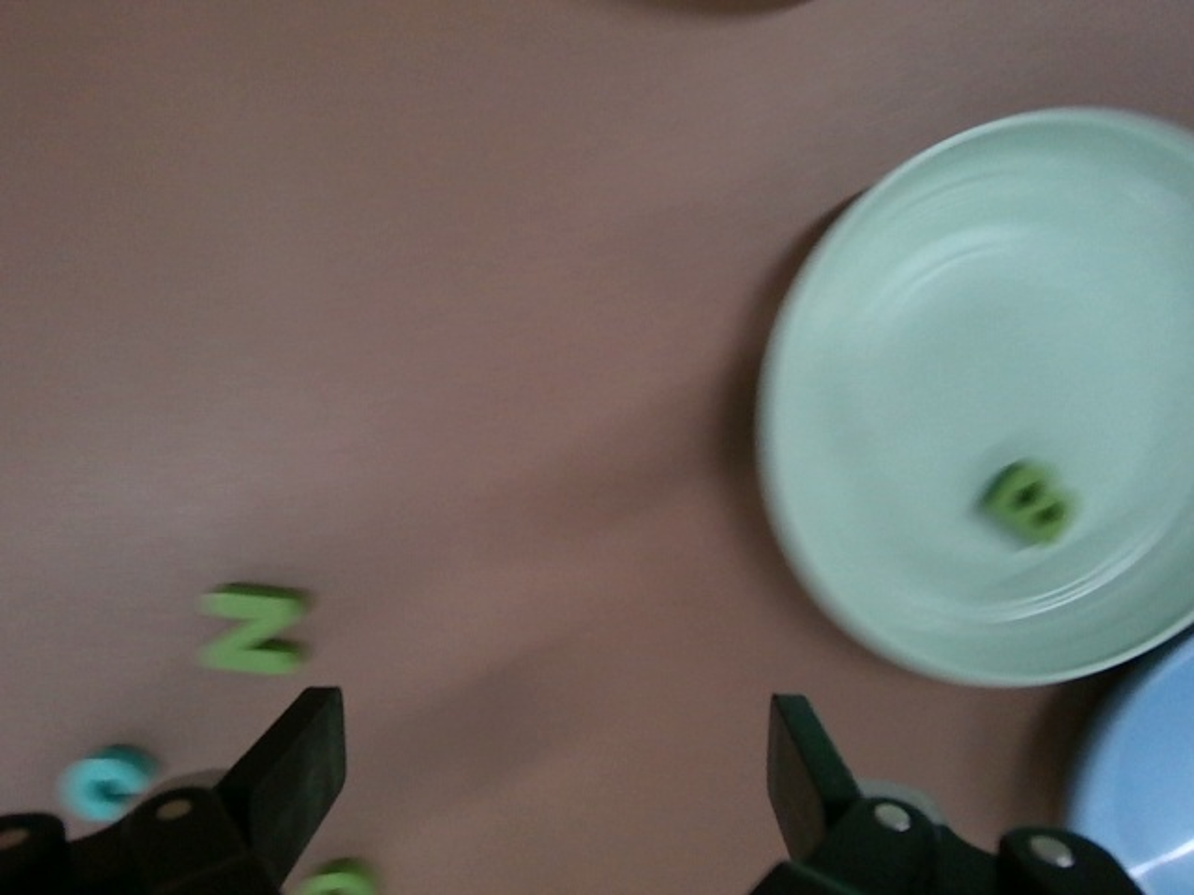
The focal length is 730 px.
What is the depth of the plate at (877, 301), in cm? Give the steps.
True size ≈ 19.2 cm
Edges: (974, 129), (974, 685)
Size in pixels = 685 - 129 = 556 px
Distance from the camera = focal length * true size / size in pixels = 730 * 19.2 / 556 = 25.2 cm
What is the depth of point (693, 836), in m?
0.291
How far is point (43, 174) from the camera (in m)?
0.241
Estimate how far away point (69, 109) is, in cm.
23.9
